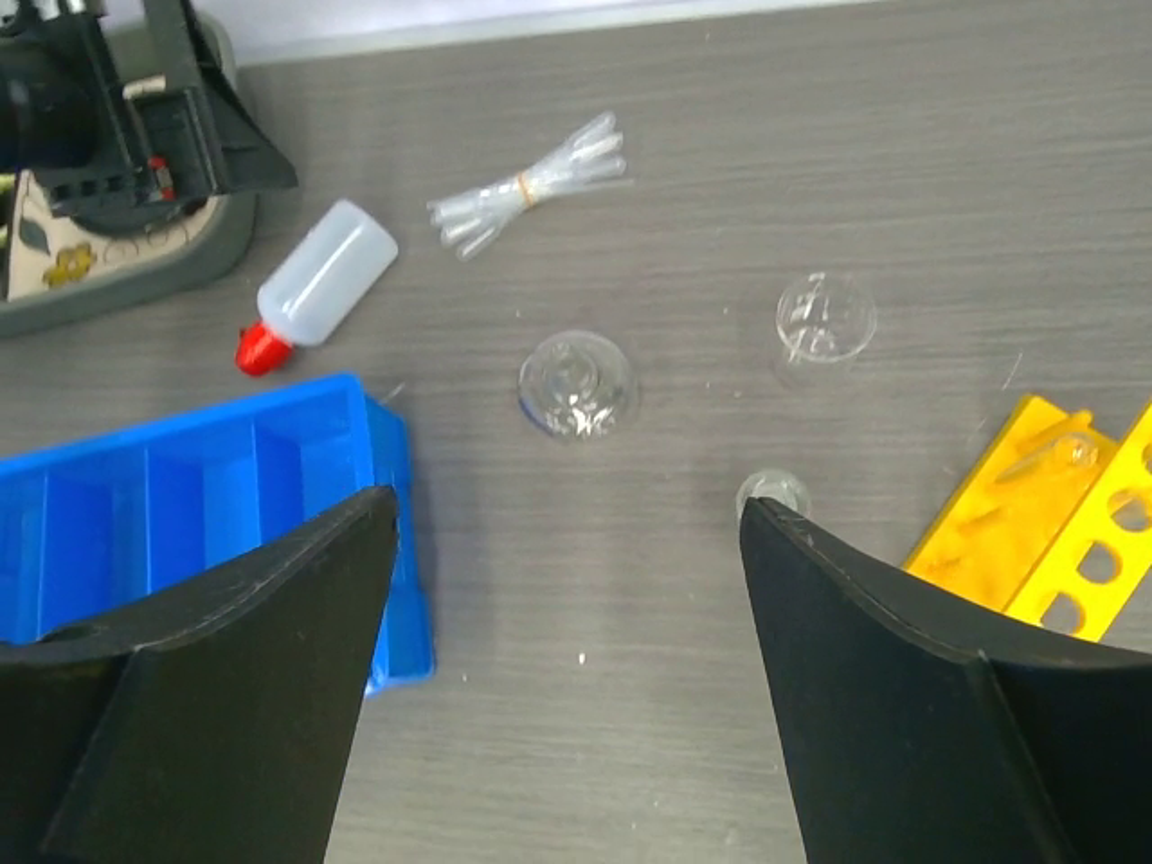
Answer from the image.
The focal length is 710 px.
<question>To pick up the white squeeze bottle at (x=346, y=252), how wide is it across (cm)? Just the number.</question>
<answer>5.9</answer>
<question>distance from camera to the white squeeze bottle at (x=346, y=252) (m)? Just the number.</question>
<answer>0.519</answer>
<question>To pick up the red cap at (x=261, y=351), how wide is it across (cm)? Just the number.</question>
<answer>3.3</answer>
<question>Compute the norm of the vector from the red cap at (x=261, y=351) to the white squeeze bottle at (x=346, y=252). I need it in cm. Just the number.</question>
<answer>9.7</answer>
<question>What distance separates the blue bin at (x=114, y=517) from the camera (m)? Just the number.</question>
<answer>0.543</answer>
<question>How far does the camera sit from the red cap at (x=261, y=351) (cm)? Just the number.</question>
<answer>52.1</answer>
